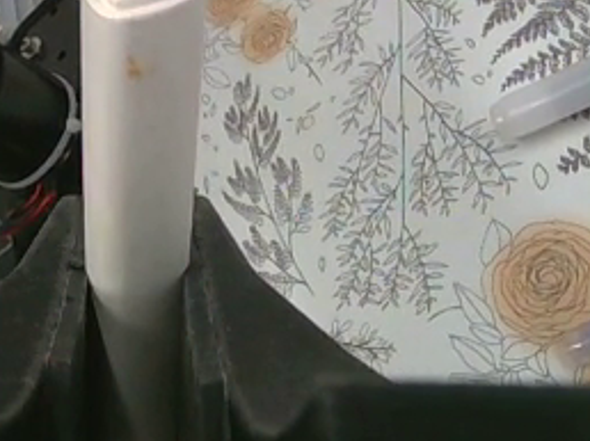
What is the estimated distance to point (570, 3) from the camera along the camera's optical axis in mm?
326

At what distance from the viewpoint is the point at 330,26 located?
0.386m

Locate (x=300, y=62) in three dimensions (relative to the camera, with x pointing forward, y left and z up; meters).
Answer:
(0.388, -0.002, 0.068)

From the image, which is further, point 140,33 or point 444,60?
point 444,60

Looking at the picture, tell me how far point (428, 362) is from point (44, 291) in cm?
22.4

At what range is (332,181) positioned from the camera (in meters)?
0.356

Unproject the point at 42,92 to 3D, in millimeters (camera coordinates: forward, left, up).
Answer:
(427, 124, 62)

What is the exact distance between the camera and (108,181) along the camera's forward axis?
9.3 cm

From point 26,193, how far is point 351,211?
19.0 cm

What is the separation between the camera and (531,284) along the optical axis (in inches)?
11.78

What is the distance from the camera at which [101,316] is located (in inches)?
4.12

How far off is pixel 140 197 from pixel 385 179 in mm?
254

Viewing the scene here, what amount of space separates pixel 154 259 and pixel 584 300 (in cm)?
21.4

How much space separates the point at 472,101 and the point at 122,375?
248mm

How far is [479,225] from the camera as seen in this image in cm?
31.6

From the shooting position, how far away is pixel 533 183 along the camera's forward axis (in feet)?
1.019

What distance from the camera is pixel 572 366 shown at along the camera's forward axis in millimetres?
284

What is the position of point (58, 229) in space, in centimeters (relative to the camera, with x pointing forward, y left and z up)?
(12.2, 3.3, -0.1)

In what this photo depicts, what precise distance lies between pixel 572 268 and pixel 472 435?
26.9cm
